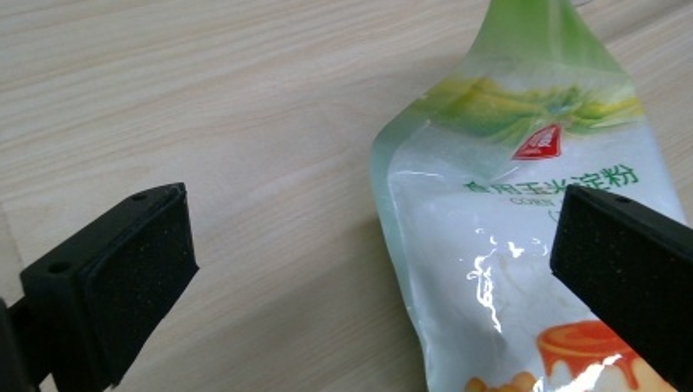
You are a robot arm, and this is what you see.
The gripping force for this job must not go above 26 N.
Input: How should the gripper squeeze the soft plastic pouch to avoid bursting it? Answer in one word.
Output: Gently
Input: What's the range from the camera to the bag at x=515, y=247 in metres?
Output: 0.126 m
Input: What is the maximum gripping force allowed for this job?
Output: 26 N
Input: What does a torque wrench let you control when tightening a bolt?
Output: It lets you control how much turning force is applied to the bolt.
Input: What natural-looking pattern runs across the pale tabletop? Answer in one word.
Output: Woodgrain
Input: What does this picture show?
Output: A white and green plastic packet of corn starch with Chinese writing lies on a pale wooden surface, with two black gripper fingers in front of the camera.
